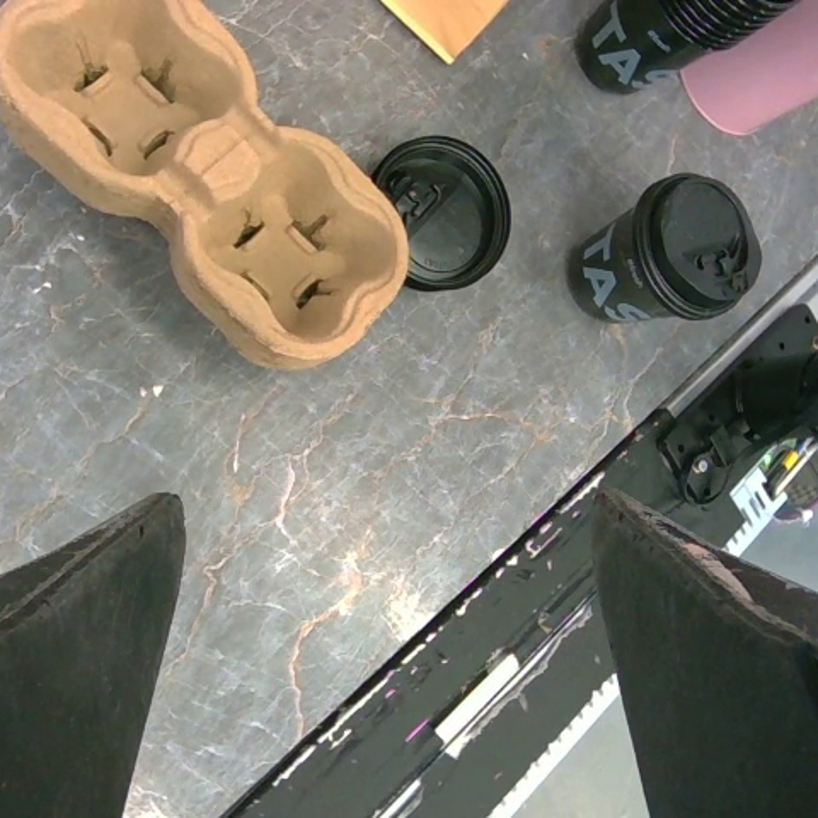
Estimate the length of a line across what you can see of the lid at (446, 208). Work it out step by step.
Real span ~ 9.2 cm
Edge pixels: (424, 138), (471, 284)
Apparent span = sqrt((471 - 424)**2 + (284 - 138)**2) = 153 px
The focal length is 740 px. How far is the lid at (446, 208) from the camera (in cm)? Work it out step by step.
Distance = focal length * real span / apparent span = 740 * 9.2 / 153 = 44.5 cm
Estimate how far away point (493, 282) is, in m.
0.499
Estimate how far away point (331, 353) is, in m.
0.365
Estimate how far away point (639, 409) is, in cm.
54.0
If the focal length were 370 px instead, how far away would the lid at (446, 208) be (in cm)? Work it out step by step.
Distance = focal length * real span / apparent span = 370 * 9.2 / 153 = 22.2 cm
